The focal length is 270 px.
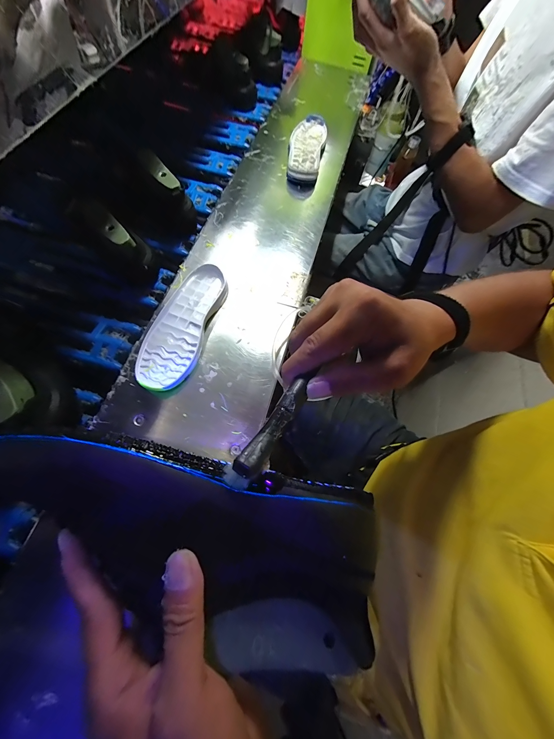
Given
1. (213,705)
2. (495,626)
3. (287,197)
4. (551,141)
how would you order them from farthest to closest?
(287,197)
(551,141)
(495,626)
(213,705)

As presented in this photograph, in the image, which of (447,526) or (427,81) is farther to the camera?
(427,81)

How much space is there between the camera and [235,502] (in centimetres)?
16.5

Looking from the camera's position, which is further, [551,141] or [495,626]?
[551,141]

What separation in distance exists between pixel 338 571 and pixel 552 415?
0.209m

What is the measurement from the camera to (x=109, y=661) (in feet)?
0.485

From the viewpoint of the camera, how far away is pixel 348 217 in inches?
32.14

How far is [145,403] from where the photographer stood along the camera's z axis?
414mm

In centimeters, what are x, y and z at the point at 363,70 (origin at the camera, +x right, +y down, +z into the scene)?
(27.2, -93.7, 84.5)

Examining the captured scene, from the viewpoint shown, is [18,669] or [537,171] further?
[537,171]

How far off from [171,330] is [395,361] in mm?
377

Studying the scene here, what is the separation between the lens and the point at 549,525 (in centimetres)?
18.4

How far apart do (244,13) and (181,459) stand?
165.1cm

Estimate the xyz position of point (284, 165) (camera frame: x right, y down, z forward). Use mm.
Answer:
(17, -495, 653)

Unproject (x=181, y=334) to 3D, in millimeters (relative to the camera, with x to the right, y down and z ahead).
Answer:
(-160, -58, 450)

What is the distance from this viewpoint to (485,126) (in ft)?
1.512

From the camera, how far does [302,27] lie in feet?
2.921

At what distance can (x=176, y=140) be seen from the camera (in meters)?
0.678

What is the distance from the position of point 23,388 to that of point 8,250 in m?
0.799

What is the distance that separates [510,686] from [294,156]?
0.854 meters

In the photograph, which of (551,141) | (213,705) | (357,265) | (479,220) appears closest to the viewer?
(213,705)

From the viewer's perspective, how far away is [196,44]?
920 mm

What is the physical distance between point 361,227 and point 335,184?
16.0 centimetres
